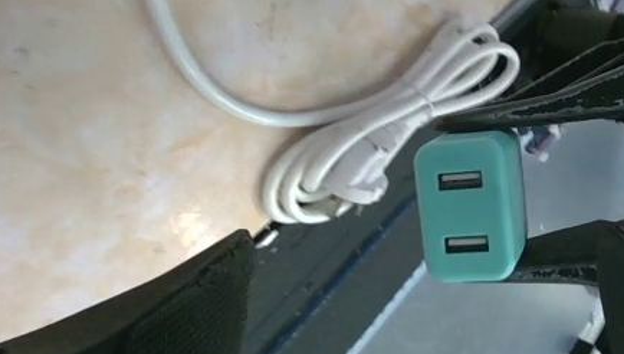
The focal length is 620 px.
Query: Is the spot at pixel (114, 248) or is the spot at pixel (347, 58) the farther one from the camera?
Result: the spot at pixel (347, 58)
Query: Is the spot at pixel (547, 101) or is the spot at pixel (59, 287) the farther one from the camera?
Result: the spot at pixel (59, 287)
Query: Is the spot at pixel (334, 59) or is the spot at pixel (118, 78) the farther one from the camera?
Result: the spot at pixel (334, 59)
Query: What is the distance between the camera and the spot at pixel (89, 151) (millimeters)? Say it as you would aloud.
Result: two hundred forty-seven millimetres
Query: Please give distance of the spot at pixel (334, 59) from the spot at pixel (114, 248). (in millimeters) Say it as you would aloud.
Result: one hundred thirty-eight millimetres
